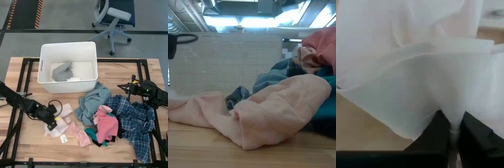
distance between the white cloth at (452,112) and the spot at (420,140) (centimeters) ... 3.4
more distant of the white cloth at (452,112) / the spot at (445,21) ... spot at (445,21)
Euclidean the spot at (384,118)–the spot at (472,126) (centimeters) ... 6.0
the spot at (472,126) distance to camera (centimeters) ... 7.4
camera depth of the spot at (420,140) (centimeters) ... 6.4
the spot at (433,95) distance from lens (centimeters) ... 10.7
